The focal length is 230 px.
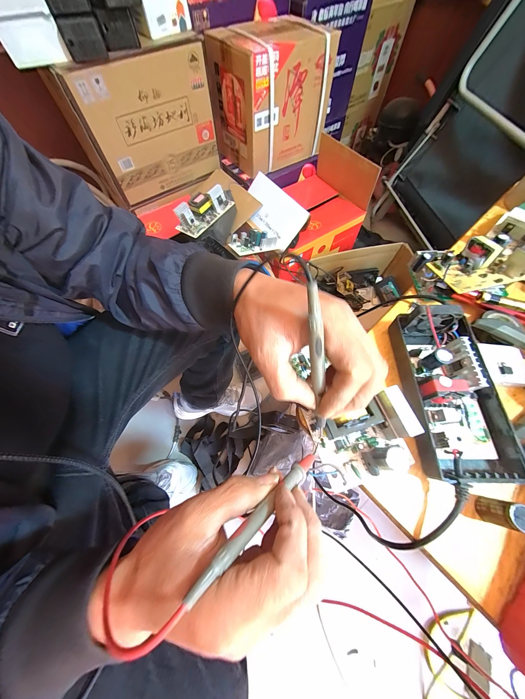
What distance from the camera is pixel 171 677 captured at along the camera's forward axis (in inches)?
9.76

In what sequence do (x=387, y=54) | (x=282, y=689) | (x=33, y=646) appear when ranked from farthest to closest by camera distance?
(x=387, y=54) → (x=282, y=689) → (x=33, y=646)

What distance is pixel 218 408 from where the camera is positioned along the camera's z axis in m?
0.71

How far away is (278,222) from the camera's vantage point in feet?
2.44

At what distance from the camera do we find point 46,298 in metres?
0.24

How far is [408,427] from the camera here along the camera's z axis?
0.21m

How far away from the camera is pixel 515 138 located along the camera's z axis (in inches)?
22.55

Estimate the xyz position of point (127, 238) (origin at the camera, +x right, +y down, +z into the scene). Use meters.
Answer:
(-0.158, -0.130, 0.271)

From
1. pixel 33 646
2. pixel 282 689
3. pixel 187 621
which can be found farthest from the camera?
pixel 282 689

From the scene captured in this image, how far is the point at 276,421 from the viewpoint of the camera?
0.40m

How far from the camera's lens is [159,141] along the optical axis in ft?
2.27

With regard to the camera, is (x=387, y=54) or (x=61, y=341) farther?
(x=387, y=54)

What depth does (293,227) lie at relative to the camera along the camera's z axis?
0.72 meters

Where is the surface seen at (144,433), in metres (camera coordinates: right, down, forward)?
(-0.387, 0.278, 0.763)

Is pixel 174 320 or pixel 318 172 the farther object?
pixel 318 172

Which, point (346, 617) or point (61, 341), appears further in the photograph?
point (346, 617)

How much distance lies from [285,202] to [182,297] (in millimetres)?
636

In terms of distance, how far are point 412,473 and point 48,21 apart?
3.270 ft

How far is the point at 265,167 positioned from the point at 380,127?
2.465ft

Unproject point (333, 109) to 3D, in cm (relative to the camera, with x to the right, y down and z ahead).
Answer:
(30.2, -101.9, 98.5)

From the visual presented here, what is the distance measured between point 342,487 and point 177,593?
16.2 cm

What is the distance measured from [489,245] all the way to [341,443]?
307mm

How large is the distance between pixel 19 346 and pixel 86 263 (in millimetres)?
107
